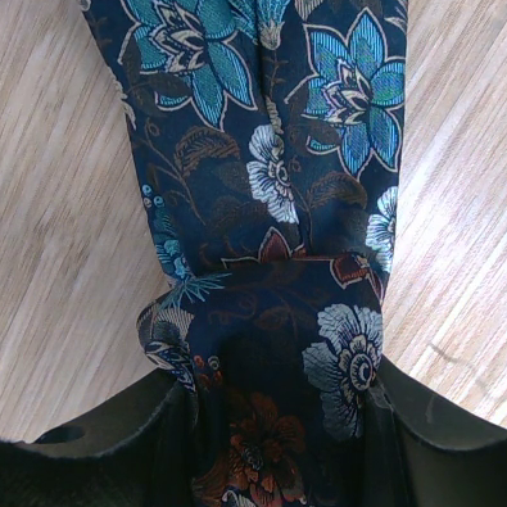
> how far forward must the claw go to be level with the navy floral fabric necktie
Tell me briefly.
Roughly 1.4 inches.
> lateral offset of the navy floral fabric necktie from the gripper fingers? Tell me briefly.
0.2 inches left.
